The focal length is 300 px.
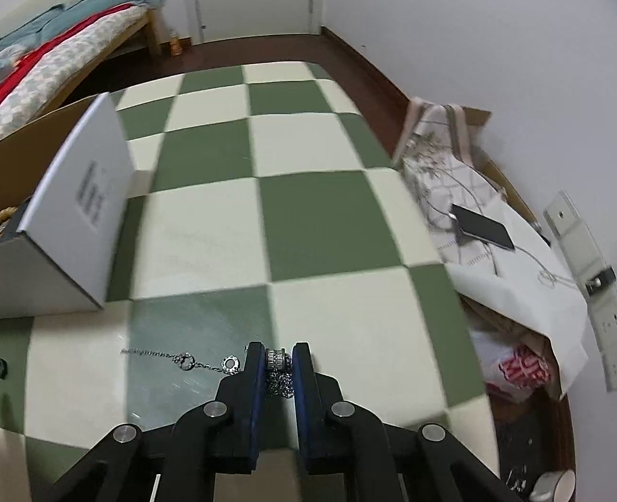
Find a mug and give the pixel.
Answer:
(556, 486)

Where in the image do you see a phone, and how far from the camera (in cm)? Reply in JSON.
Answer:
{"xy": [483, 228], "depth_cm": 51.2}

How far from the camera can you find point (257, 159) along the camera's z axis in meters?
0.203

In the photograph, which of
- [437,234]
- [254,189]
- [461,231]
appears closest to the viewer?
[254,189]

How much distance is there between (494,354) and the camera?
1.476 ft

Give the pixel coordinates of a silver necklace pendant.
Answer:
(277, 359)

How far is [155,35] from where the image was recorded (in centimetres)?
145.1

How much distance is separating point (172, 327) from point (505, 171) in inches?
33.26

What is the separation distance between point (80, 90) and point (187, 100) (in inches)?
78.70

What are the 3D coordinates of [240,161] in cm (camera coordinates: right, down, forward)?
(-4.7, -6.4, 20.1)

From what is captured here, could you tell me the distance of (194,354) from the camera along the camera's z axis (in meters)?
0.124

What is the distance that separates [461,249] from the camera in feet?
1.668

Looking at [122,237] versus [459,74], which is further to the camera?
[459,74]

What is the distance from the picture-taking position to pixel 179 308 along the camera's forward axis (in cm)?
13.7

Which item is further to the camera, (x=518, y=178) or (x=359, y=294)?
(x=518, y=178)

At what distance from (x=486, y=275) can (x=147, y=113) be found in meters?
0.528

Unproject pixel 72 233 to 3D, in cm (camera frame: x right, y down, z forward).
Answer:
(-10.9, -1.1, 10.6)

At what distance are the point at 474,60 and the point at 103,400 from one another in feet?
3.393

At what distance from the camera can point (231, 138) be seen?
217 millimetres

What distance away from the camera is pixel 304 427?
6.7 cm
